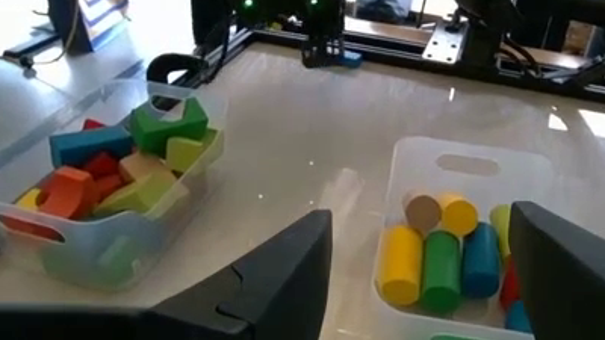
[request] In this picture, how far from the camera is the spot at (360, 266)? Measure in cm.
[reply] ~42.2cm.
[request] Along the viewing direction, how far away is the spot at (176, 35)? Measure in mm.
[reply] ~3081mm.
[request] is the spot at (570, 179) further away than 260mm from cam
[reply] Yes.
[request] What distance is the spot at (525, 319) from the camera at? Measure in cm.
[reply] ~33.5cm.
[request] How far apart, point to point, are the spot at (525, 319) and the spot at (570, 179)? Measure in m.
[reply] ~0.251m.
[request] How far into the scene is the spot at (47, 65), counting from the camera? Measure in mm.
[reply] ~2751mm.
